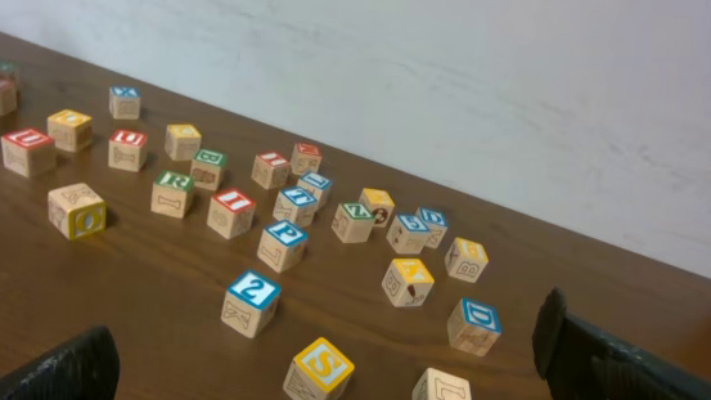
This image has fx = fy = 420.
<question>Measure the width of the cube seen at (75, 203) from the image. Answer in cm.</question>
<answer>4.4</answer>
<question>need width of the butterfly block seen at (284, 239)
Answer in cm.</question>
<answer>4.0</answer>
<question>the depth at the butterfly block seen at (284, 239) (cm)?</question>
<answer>34.9</answer>
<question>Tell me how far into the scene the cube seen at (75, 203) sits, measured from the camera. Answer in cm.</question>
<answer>31.7</answer>
